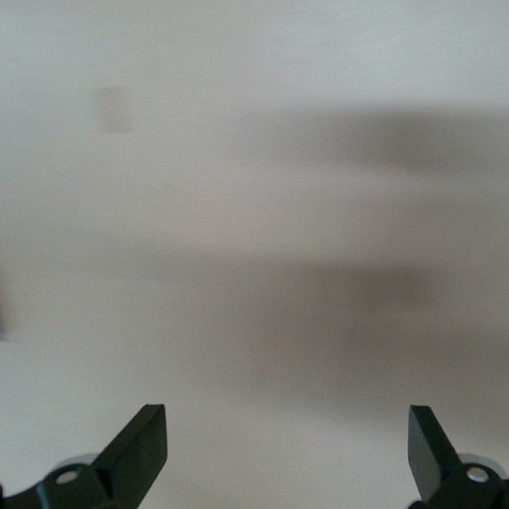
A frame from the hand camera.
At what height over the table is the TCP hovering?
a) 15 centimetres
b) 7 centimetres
a
